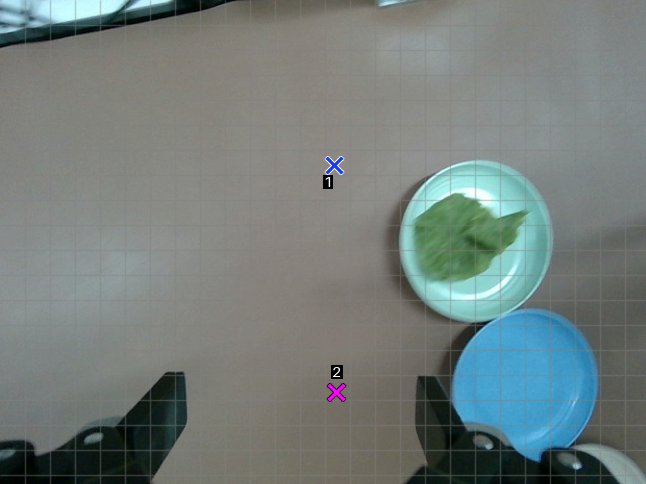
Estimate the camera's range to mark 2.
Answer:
50.5 centimeters.
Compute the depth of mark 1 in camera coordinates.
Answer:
50.4 centimeters.
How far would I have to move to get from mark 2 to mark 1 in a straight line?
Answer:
29.2 centimeters.
